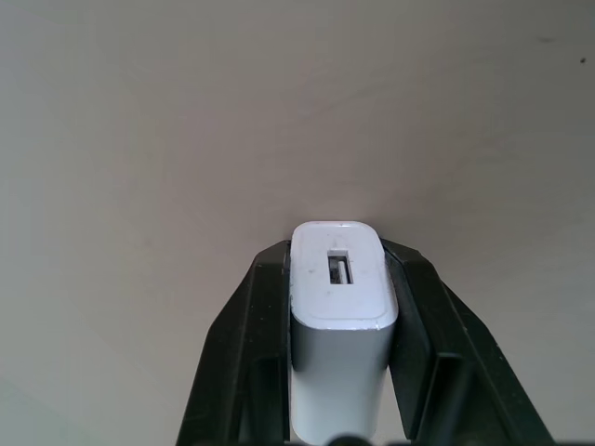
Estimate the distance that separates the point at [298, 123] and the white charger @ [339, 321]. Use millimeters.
In the real scene, the point at [298, 123] and the white charger @ [339, 321] are separated by 45 millimeters, point to point.
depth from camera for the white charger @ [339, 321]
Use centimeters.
The estimated depth of the white charger @ [339, 321] from the camera is 7.4 centimeters.
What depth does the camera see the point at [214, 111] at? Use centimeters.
Measured from the camera, the point at [214, 111] is 8.5 centimeters away.
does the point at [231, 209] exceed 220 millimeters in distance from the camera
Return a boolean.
False
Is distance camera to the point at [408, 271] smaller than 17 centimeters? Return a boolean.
True
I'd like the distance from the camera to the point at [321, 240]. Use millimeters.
The camera sees the point at [321, 240] at a depth of 93 millimeters.
